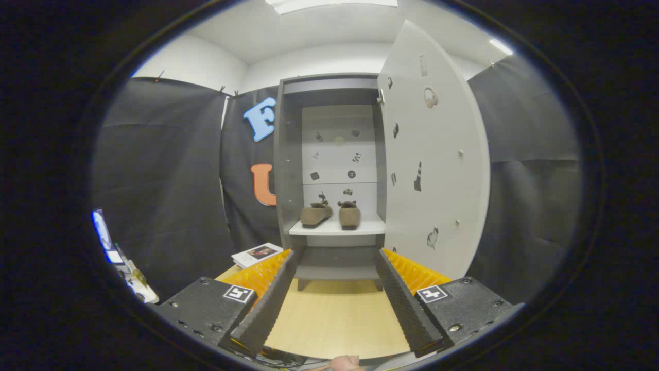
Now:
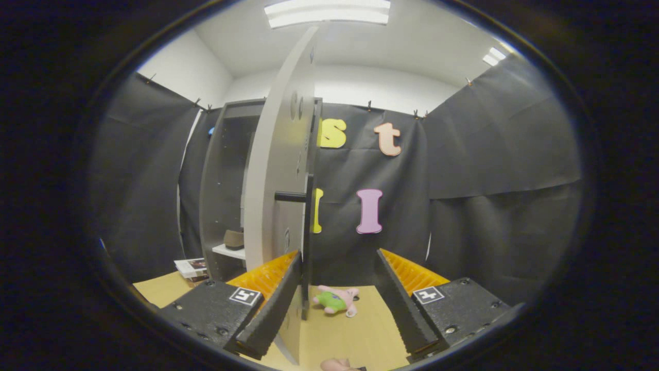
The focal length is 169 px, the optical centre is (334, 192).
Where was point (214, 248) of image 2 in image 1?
[291, 230]
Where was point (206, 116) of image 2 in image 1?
[235, 102]
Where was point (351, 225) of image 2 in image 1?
hidden
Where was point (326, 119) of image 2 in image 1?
hidden
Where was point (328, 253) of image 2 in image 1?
hidden
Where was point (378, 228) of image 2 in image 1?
hidden
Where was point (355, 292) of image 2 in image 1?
hidden
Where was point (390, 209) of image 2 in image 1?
hidden
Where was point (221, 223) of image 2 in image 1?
[292, 202]
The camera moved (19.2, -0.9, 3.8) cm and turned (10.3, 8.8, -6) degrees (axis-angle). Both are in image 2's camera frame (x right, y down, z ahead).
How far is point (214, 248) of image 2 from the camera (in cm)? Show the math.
Match in image 1: (291, 230)
Lens distortion: too large to triangulate
Depth by eye ≈ 47.2 cm
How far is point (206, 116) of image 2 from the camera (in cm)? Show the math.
Match in image 1: (235, 102)
Lens distortion: too large to triangulate
Depth by eye ≈ 96.1 cm
